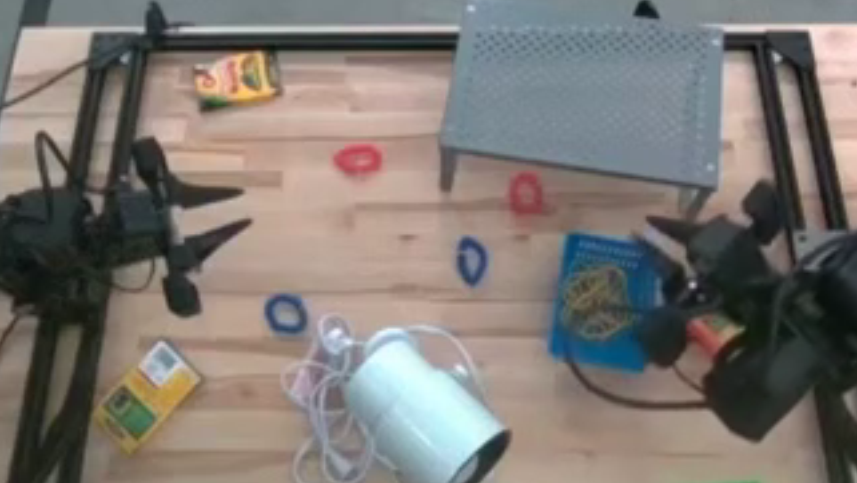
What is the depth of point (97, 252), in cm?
85.2
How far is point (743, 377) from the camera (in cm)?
63.4
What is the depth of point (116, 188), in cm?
81.8
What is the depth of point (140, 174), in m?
0.880
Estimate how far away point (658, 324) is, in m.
0.722
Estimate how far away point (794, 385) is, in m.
0.637
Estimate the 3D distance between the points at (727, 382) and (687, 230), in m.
0.166
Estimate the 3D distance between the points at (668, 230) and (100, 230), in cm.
55.8
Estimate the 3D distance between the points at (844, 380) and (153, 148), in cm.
67.0
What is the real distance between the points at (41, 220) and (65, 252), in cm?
4.6
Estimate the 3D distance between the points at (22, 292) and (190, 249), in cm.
19.8
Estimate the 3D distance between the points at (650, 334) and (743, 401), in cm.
10.0
